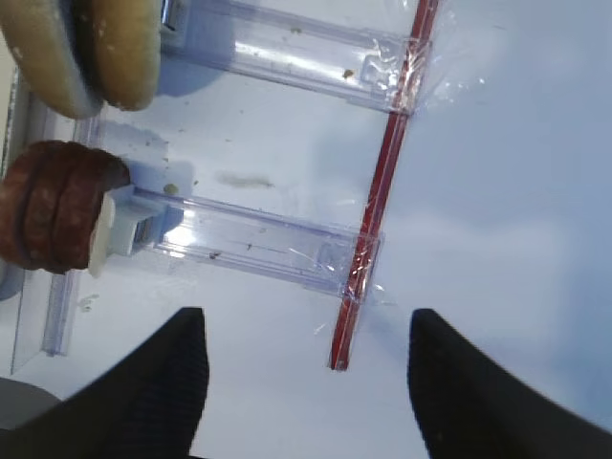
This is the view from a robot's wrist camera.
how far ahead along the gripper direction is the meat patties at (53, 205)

That'd be 9.6 centimeters.

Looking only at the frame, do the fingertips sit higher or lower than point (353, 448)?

In the frame, the fingertips appear higher than point (353, 448).

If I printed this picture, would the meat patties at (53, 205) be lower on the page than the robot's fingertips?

No.

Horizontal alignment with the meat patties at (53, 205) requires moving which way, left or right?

left

